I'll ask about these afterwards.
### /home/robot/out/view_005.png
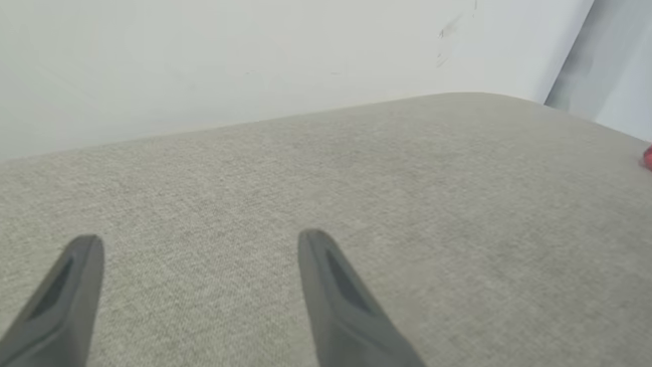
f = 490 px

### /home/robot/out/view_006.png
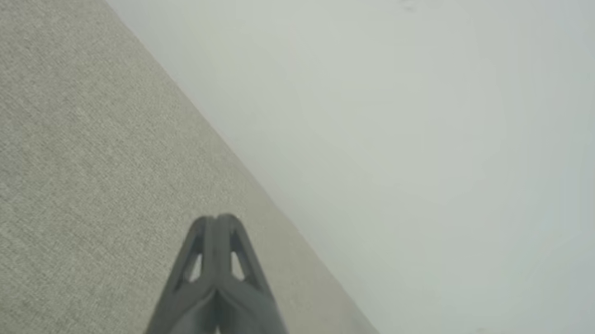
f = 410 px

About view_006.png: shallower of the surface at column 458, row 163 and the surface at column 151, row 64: The surface at column 151, row 64
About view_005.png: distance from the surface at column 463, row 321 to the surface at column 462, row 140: 21 centimetres
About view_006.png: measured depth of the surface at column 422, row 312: 87 centimetres
